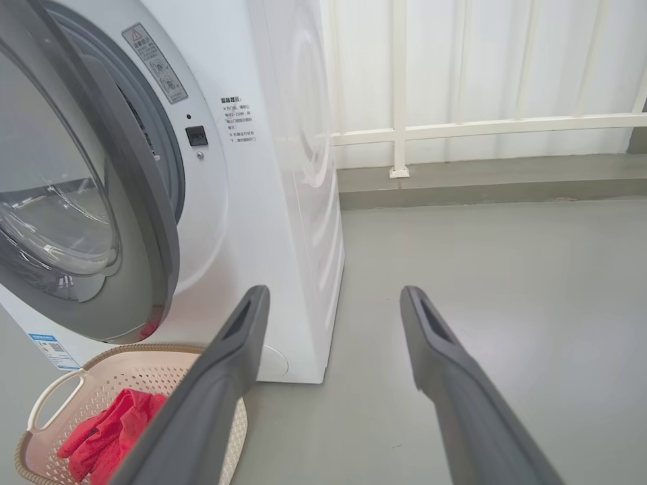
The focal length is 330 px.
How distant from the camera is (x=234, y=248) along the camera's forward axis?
0.455 metres

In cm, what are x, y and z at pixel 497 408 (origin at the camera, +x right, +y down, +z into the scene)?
(3.5, 3.3, 6.3)

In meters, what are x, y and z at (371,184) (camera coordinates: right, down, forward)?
(0.182, -0.225, 1.300)

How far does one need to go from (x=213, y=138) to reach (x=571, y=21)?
50.97 inches

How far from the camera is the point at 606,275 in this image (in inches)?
31.39

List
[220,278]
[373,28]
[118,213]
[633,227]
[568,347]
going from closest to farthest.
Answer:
[118,213]
[220,278]
[568,347]
[633,227]
[373,28]

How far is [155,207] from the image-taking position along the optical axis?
296mm

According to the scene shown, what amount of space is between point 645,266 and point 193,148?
1065mm

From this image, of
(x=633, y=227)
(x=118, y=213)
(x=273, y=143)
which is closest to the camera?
(x=118, y=213)

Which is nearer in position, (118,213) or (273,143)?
(118,213)

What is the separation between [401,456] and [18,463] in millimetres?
539

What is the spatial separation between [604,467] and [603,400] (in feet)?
0.412

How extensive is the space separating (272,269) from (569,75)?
1.295 metres

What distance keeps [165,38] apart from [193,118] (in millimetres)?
81

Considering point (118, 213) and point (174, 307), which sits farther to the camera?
point (174, 307)

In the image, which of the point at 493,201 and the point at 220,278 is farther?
the point at 493,201

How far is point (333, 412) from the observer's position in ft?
1.854

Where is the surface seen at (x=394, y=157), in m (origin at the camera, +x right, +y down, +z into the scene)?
(0.269, -0.327, 1.299)

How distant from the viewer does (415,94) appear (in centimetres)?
125.9

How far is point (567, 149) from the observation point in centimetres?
131.9

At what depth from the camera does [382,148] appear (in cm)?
137.7

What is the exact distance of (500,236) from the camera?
39.58 inches

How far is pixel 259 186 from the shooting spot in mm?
404
